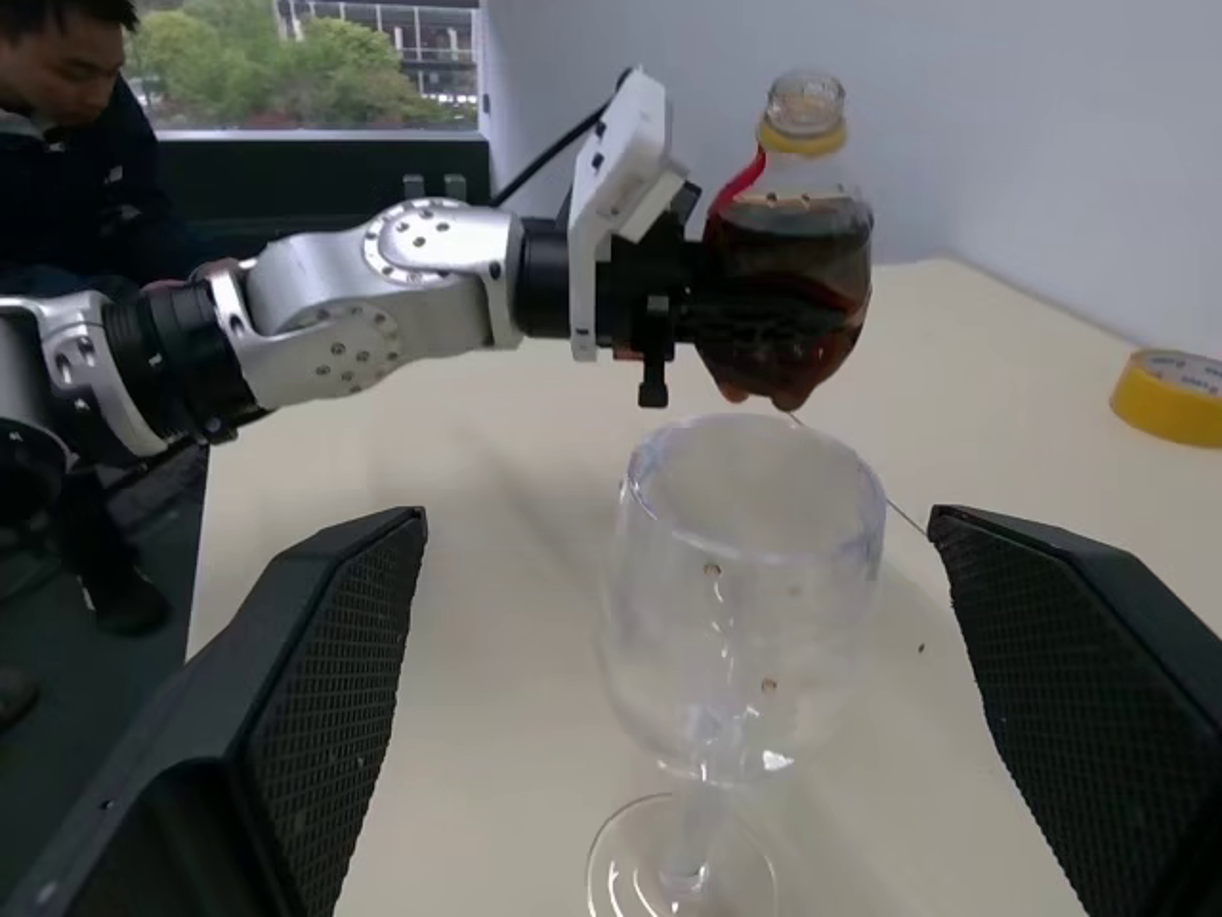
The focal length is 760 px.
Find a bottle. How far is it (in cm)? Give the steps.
Position in the image: (791, 224)
Edges: (705, 235), (869, 244)
Apparent span = √((869 - 705)² + (244 - 235)²) = 164 px
True span ≈ 6.4 cm
Distance = focal length · true span / apparent span = 760 · 6.4 / 164 = 29.7 cm
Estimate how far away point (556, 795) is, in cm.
28.5
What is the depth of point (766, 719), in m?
0.17
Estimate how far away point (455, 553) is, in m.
0.40
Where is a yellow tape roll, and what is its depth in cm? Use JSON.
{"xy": [1169, 390], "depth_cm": 52.5}
